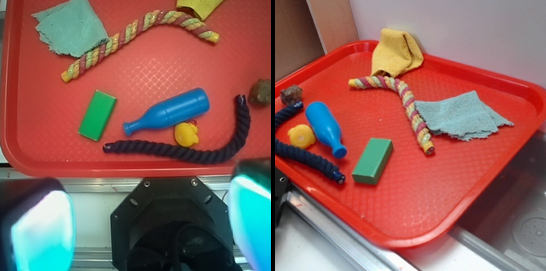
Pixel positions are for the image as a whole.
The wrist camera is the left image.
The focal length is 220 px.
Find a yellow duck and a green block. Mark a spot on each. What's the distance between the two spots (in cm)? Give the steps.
Yellow duck: pixel (185, 133), depth ~ 28.2 cm
Green block: pixel (98, 116), depth ~ 28.6 cm
Gap in the image plane ~ 11.5 cm
Depth gap = 28.6 - 28.2 = 0.4 cm
Straight-line distance = sqrt(gap in the image plane**2 + depth gap**2) = sqrt(11.5**2 + 0.4**2) = 11.5 cm
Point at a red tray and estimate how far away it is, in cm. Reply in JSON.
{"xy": [151, 162], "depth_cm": 28.7}
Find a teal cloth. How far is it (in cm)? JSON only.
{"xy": [72, 24], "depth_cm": 29.9}
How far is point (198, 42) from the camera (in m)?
0.307
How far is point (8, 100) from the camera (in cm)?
28.7
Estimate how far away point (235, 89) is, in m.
0.302
